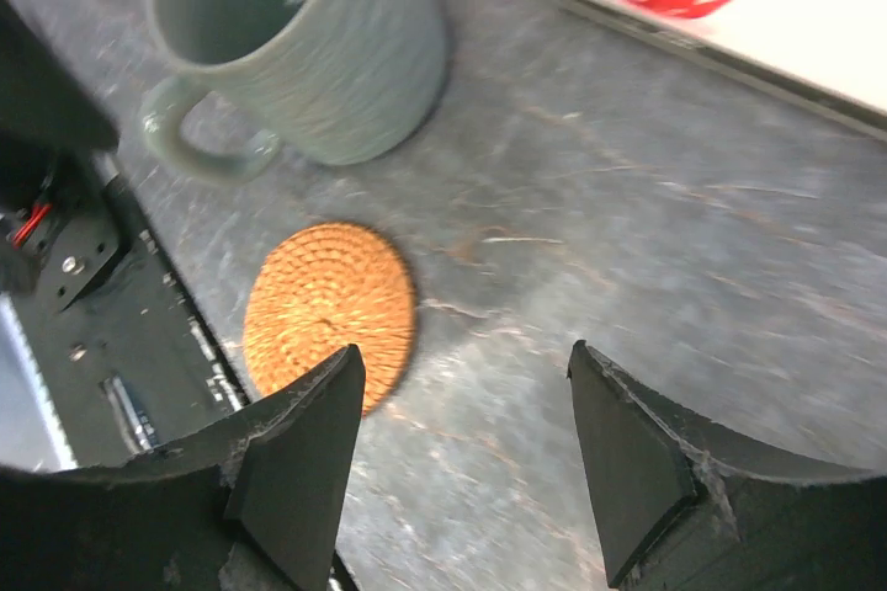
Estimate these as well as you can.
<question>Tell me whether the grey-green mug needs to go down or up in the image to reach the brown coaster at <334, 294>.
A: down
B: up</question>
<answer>A</answer>
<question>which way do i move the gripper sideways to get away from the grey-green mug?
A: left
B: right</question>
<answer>B</answer>
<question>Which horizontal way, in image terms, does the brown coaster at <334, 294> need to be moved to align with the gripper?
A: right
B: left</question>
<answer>A</answer>
